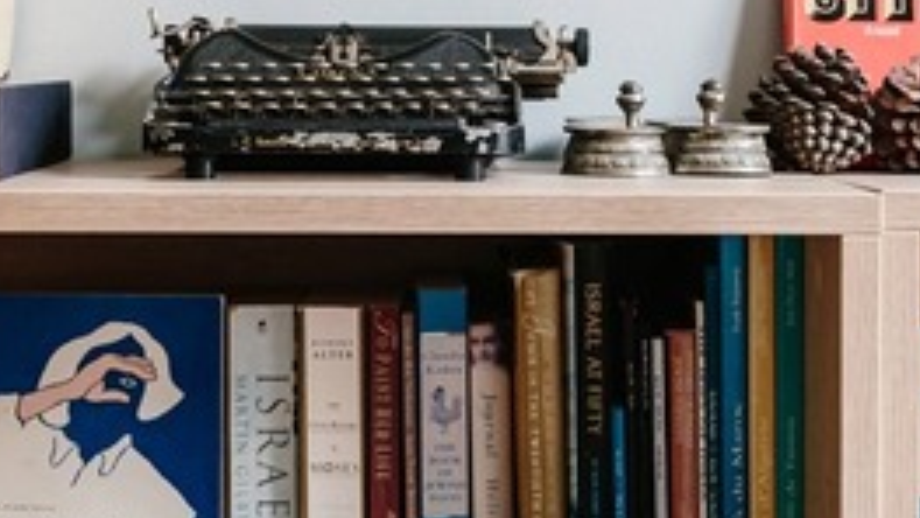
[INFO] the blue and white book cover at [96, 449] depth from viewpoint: 157 centimetres
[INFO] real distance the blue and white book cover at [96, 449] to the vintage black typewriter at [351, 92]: 30 centimetres
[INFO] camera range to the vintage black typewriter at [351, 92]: 152 centimetres
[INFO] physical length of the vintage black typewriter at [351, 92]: 28 centimetres
